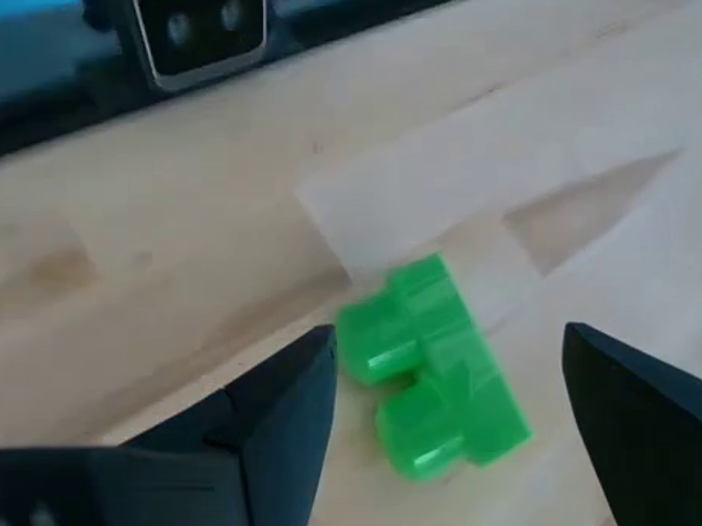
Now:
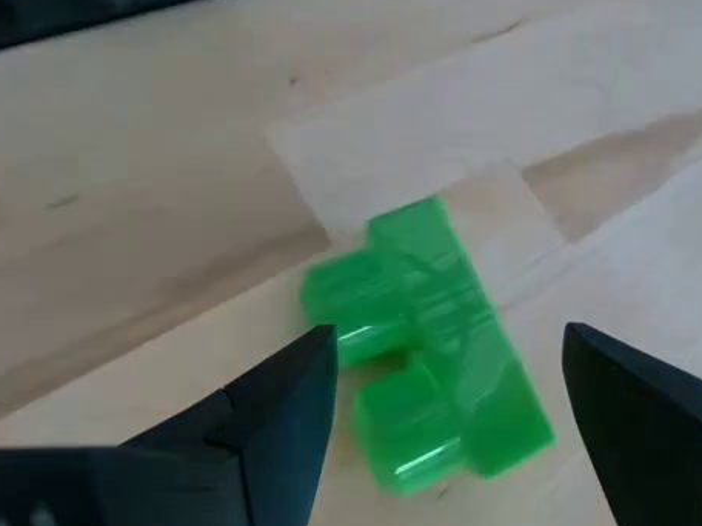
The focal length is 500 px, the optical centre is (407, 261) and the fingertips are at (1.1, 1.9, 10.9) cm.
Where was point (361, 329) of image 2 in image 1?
[381, 355]
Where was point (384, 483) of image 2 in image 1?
[402, 474]
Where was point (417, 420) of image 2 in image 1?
[426, 424]
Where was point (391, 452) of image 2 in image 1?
[408, 451]
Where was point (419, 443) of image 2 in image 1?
[428, 442]
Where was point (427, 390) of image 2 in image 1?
[433, 399]
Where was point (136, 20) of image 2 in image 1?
[189, 100]
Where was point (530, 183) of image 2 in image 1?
[508, 227]
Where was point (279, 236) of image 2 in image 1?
[309, 277]
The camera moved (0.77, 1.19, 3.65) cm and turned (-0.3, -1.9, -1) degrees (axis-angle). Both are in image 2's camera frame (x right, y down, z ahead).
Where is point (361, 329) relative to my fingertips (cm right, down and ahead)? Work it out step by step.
In image 1: (381, 355)
Lens distortion: small
Without the rotation = (381, 355) rotated by (0.3, 1.9, 1) degrees = (396, 352)
Disparity in x = 396 - 361 = 35 px
Pixels from centre = 396 - 407 = -11 px
Depth = (focal length · move right - pixels from centre · move ahead) / disparity = (500 · 0.77 - (-11) · 3.65) / 35 = (385 - (-40.15)) / 35 = 425.15 / 35 = 12.1 cm
Right of the camera = (x - centre x) · depth / focal length = (361 - 407) · 12.1 / 500 = -1.1 cm
Down from the camera = (y - centre y) · depth / focal length = (329 - 261) · 12.1 / 500 = 1.6 cm
From the fingertips = (right, down, depth) - fingertips = (-1.1, 1.6, 12.1) - (1.1, 1.9, 10.9) = (-2.2, -0.3, 1.2) cm
Would the fingertips close on that exact spot? maybe
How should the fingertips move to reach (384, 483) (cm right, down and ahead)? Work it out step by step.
In image 1: (402, 474)
Lens distortion: small
Without the rotation = (402, 474) rotated by (0.3, 1.9, 1) degrees = (415, 471)
Disparity in x = 415 - 384 = 31 px
Pixels from centre = 415 - 407 = 8 px
Depth = (focal length · move right - pixels from centre · move ahead) / disparity = (500 · 0.77 - 8 · 3.65) / 31 = (385 - 29.2) / 31 = 355.8 / 31 = 11.5 cm
Right of the camera = (x - centre x) · depth / focal length = (384 - 407) · 11.5 / 500 = -0.5 cm
Down from the camera = (y - centre y) · depth / focal length = (483 - 261) · 11.5 / 500 = 5.1 cm
From the fingertips = (right, down, depth) - fingertips = (-0.5, 5.1, 11.5) - (1.1, 1.9, 10.9) = (-1.6, 3.2, 0.6) cm
Would the fingertips close on that exact spot? no
